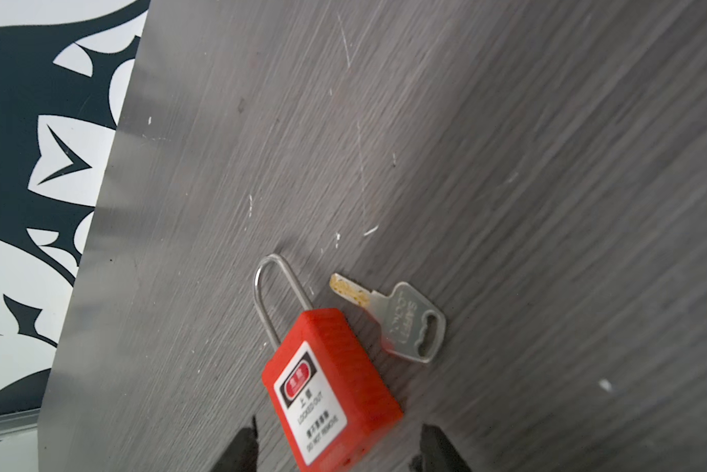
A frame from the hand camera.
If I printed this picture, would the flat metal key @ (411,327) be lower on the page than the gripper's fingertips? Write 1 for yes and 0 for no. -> 0
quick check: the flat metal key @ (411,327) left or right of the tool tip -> right
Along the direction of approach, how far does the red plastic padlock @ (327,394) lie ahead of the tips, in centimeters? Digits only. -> 2.0
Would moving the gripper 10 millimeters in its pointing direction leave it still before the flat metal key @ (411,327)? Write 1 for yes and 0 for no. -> 1
